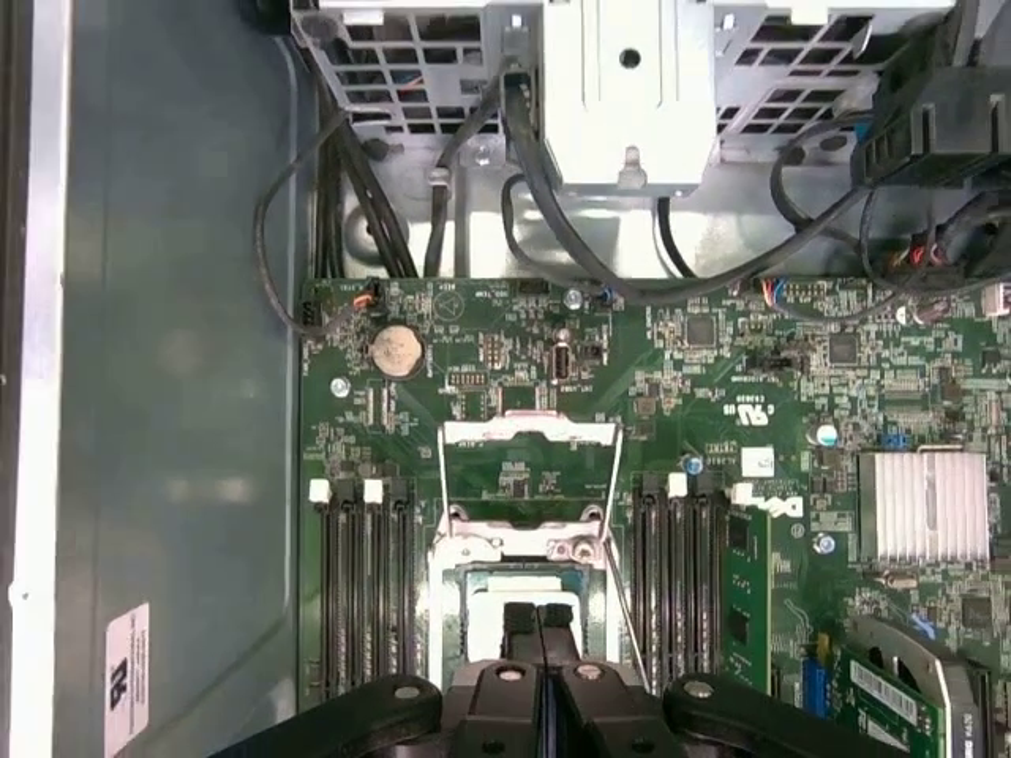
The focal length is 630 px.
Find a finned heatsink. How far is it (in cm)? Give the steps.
Position in the image: (924, 506)
Edges: (858, 510), (988, 504)
Span in pixels = √((988 − 858)² + (510 − 504)²) = 130 px
Actual span ≈ 4.9 cm
Distance = focal length × actual span ÷ span in pixels = 630 × 4.9 ÷ 130 = 23.7 cm
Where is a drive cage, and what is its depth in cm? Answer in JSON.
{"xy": [632, 81], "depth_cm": 17.5}
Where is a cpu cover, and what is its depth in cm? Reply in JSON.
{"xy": [529, 431], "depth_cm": 25.3}
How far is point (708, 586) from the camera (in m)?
0.246
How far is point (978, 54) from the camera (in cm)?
18.2
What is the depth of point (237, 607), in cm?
20.1
